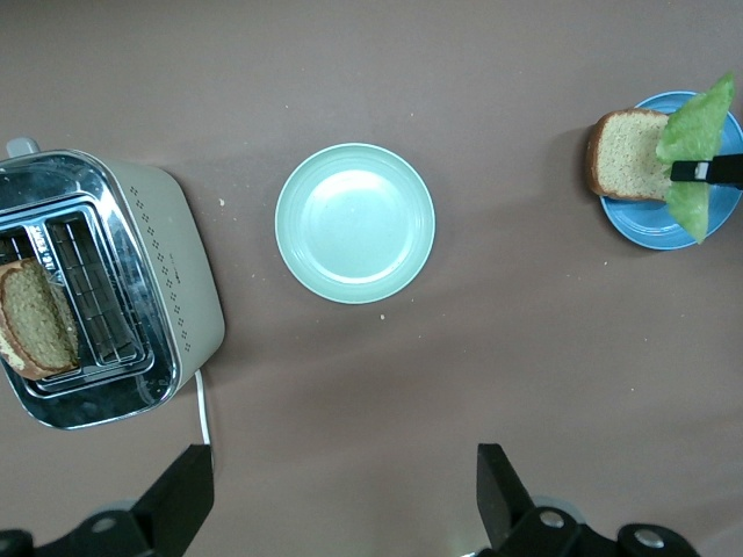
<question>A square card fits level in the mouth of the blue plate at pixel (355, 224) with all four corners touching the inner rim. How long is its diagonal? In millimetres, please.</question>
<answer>186</answer>
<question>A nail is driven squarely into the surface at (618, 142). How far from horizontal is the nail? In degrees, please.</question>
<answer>78</answer>
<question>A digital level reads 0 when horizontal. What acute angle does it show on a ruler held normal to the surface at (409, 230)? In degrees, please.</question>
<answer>73</answer>
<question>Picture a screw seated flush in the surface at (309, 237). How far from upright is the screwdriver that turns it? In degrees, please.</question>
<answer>7</answer>
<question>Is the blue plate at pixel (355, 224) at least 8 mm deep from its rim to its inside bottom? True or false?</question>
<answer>True.</answer>
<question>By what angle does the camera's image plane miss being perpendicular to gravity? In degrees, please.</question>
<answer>9</answer>
